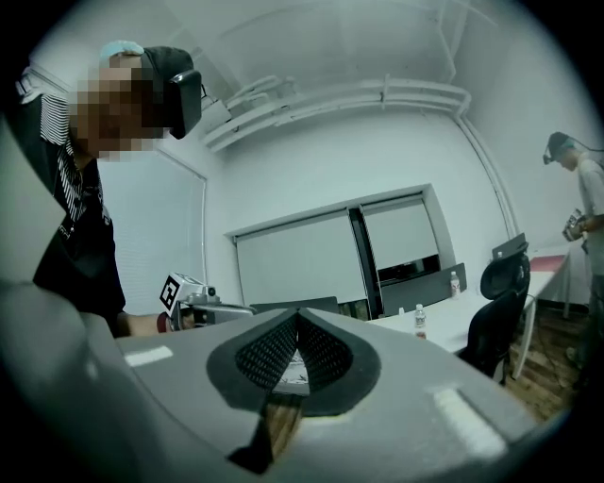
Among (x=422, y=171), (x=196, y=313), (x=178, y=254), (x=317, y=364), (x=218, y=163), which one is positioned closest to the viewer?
(x=317, y=364)

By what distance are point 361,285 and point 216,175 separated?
196.7 cm

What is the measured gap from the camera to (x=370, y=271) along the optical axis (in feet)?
4.153

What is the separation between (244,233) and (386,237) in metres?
1.479

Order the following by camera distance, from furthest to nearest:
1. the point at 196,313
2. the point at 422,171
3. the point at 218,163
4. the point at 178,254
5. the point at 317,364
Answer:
the point at 218,163 → the point at 422,171 → the point at 178,254 → the point at 196,313 → the point at 317,364

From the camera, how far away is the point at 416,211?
120.3 centimetres

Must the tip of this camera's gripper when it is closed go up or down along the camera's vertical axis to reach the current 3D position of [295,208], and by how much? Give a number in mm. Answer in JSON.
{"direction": "up", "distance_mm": 324}

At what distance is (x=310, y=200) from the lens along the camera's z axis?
4.206ft

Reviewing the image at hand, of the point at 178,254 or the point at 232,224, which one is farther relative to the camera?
the point at 232,224

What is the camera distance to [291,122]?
1553mm

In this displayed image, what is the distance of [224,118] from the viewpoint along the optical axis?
4.102ft

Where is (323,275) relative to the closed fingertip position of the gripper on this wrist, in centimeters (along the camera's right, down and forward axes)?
(22.5, 29.6, 118.1)

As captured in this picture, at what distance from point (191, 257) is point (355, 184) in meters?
1.584

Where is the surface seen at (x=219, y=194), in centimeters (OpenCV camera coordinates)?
(-93.3, -50.6, 150.1)

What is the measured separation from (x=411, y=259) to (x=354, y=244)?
59.7cm

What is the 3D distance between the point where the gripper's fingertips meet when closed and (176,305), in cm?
22.9

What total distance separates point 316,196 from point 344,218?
34.1 cm

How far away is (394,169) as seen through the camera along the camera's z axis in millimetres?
1132

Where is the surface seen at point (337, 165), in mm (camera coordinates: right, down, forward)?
(367, -708, 1280)

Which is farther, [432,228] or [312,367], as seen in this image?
[432,228]

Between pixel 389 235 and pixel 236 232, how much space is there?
1.578 meters

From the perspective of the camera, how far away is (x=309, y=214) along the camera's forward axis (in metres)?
1.358

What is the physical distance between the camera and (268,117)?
124.9 centimetres

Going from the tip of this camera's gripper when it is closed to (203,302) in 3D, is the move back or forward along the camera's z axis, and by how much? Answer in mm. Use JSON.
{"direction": "forward", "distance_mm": 111}

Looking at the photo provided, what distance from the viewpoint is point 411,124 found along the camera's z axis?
115.2 centimetres

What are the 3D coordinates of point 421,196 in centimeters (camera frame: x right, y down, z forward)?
(125.6, -43.0, 118.4)
